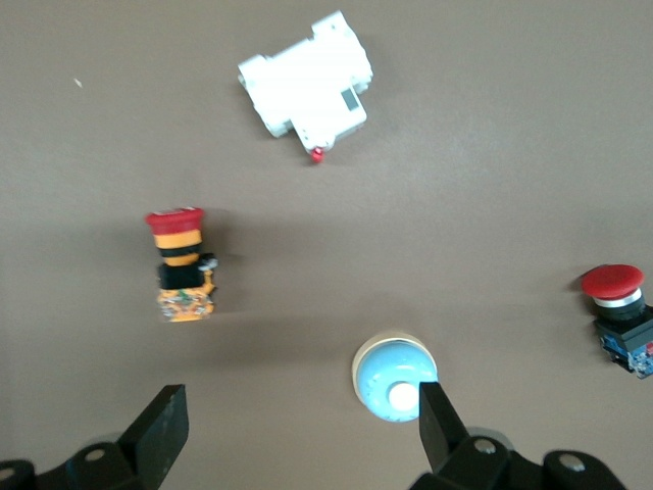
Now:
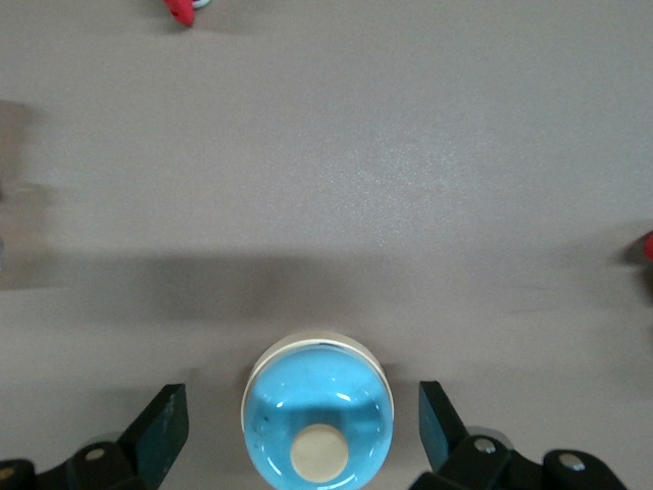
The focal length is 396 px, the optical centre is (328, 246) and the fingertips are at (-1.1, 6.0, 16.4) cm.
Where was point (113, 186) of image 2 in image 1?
[279, 254]
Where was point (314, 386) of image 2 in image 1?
[397, 363]
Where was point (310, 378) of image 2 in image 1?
[393, 359]
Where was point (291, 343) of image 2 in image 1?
[381, 340]
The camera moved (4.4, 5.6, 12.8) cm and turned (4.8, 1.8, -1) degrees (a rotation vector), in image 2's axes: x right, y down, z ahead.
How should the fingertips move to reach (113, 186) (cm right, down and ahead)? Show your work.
In image 1: (279, 254)
Lens distortion: small
Corrected for the turn = (279, 254) rotated by (-4.8, -1.8, 1) degrees = (266, 286)
Shift in x = 266 - 113 = 153 px
Pixels from centre = 266 - 328 = -62 px
Depth = (focal length * move right - pixels from centre * move ahead) / shift = (396 * 4.4 - (-62) * 12.8) / 153 = (1742.4 - (-793.6)) / 153 = 2536 / 153 = 16.6 cm
Right of the camera = (x - centre x) * depth / focal length = (113 - 328) * 16.6 / 396 = -9.0 cm
Down from the camera = (y - centre y) * depth / focal length = (186 - 246) * 16.6 / 396 = -2.5 cm
From the fingertips = (right, down, depth) - fingertips = (-9.0, -2.5, 16.6) - (-1.1, 6.0, 16.4) = (-7.9, -8.5, 0.2) cm
Would the fingertips close on that exact spot? no
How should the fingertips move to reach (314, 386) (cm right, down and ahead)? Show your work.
In image 1: (397, 363)
Lens distortion: small
Corrected for the turn = (397, 363) rotated by (-4.8, -1.8, 1) degrees = (384, 401)
Shift in x = 384 - 314 = 70 px
Pixels from centre = 384 - 328 = 56 px
Depth = (focal length * move right - pixels from centre * move ahead) / shift = (396 * 4.4 - 56 * 12.8) / 70 = (1742.4 - 716.8) / 70 = 1025.6 / 70 = 14.7 cm
Right of the camera = (x - centre x) * depth / focal length = (314 - 328) * 14.7 / 396 = -0.5 cm
Down from the camera = (y - centre y) * depth / focal length = (386 - 246) * 14.7 / 396 = 5.2 cm
From the fingertips = (right, down, depth) - fingertips = (-0.5, 5.2, 14.7) - (-1.1, 6.0, 16.4) = (0.6, -0.8, -1.7) cm
Would the fingertips close on that exact spot? yes
